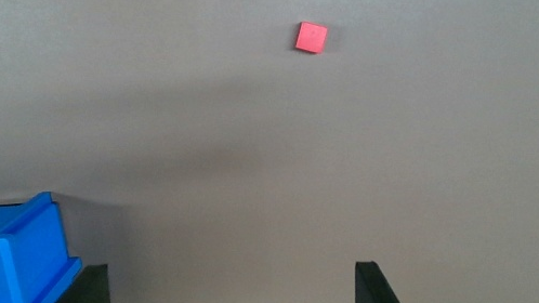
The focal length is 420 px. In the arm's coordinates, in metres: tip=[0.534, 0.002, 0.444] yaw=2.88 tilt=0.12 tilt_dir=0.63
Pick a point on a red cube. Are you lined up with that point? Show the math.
Red cube: pixel (312, 35)
Where the gripper would land: (272, 96)
Error right in the picture ≈ 0.054 m
Error up in the picture ≈ 0.086 m
Picture right, in the arm's axes = (cos(yaw), sin(yaw)) = (cos(2.88), sin(2.88)) = (-0.966, 0.259)
Picture up, in the arm's axes = (-sin(yaw), cos(yaw)) = (-0.259, -0.966)
Move = error right × picture right + error up × picture up = 0.054 × (-0.966, 0.259) + 0.086 × (-0.259, -0.966) = (-0.074, -0.069) m
Goal = tip + move = (0.534, 0.002) + (-0.074, -0.069) = (0.460, -0.067) m
Distance to move = √((-0.074)² + (-0.069)²) = 0.101 m
Lined up (within 0.02 m)? 0.101 ≥ 0.02, so no
